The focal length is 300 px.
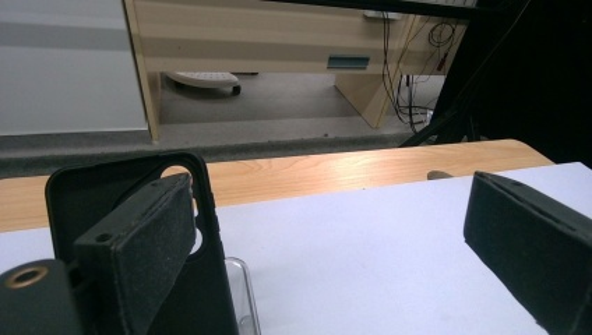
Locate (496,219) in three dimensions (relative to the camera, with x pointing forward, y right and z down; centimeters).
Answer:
(8.2, 5.5, 1.4)

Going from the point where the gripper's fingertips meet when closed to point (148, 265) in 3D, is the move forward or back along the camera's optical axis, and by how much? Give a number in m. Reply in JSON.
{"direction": "back", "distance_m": 0.046}

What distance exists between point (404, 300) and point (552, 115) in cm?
138.1

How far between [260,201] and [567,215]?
27.8 cm

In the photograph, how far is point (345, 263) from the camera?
28.0cm

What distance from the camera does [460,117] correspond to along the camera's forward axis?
1.380 m

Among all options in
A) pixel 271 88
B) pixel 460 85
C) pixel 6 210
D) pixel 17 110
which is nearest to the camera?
pixel 6 210

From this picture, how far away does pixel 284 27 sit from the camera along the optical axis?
125.2 centimetres

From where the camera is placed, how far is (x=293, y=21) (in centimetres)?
124.8

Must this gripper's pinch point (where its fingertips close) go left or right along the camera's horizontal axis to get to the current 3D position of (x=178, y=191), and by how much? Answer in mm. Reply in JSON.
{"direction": "left", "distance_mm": 42}

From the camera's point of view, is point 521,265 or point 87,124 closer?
point 521,265

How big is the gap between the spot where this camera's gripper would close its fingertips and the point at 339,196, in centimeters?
23.9

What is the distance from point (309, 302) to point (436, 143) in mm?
1466

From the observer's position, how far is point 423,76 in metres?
1.633

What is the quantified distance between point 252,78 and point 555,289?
2.110 m

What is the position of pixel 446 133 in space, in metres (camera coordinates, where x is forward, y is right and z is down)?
(1.450, 0.716, -0.163)

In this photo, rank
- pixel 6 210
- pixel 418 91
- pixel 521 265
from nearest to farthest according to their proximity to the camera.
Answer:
1. pixel 521 265
2. pixel 6 210
3. pixel 418 91

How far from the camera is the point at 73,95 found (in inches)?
45.09

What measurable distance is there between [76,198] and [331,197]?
24.4cm

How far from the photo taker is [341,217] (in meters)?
0.324

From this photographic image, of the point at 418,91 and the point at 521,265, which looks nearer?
the point at 521,265

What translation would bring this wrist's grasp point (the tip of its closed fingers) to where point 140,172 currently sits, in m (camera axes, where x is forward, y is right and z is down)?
(0.055, -0.097, -0.005)

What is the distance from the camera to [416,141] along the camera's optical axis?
1.469 meters

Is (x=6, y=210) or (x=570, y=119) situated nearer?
(x=6, y=210)

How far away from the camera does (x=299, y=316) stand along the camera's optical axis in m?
0.237

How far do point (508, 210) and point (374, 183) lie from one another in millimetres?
332

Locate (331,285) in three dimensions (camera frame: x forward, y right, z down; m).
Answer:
(0.261, 0.030, 0.102)
